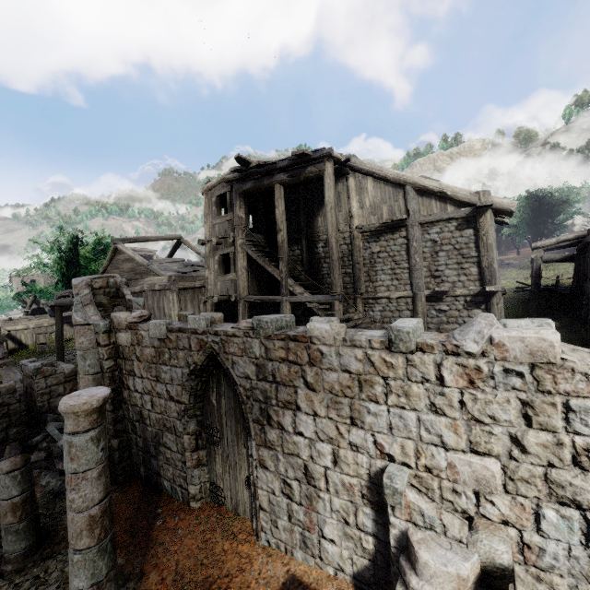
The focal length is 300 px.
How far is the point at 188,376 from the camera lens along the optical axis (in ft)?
21.5

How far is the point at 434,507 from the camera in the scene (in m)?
3.80

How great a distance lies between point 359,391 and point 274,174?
33.9ft

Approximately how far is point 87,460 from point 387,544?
4458 millimetres

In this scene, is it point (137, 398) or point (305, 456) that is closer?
point (305, 456)

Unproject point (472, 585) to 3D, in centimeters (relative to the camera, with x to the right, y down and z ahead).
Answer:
(201, 329, 333)

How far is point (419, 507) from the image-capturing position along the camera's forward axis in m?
3.82

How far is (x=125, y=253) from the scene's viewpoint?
18.8m

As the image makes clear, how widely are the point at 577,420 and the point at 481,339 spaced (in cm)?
119

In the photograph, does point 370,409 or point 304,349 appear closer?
point 370,409

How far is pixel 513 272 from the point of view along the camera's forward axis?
1423 inches

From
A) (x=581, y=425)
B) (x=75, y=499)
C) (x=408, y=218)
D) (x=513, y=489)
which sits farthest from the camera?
(x=408, y=218)

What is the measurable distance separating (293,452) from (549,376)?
3921mm

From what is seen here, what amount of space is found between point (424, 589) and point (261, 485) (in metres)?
3.06

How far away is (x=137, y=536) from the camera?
6188mm

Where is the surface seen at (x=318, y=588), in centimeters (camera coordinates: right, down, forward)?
(38, 471, 473)

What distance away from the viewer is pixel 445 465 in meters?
3.91

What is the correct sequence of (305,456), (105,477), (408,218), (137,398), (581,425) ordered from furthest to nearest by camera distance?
(408,218) > (137,398) > (305,456) > (105,477) > (581,425)

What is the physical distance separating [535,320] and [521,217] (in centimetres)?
4587

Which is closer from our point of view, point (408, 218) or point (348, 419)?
point (348, 419)

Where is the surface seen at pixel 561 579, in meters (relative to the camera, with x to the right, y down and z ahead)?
(3.03, 3.23, 3.35)

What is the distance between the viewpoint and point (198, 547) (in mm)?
5777

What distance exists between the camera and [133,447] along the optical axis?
8.11 metres
